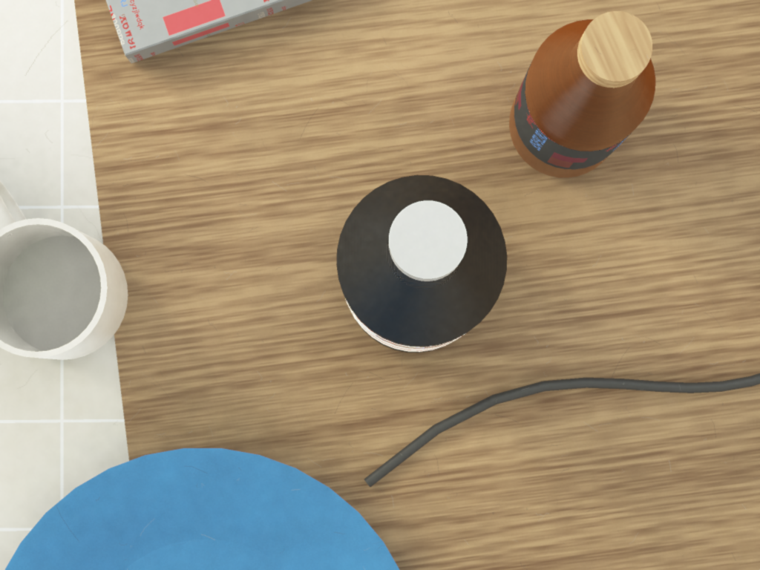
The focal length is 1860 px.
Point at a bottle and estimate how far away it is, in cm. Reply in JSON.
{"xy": [421, 262], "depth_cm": 70.9}
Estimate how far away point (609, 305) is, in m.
1.009
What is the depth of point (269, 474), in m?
0.983
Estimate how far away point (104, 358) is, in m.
1.009
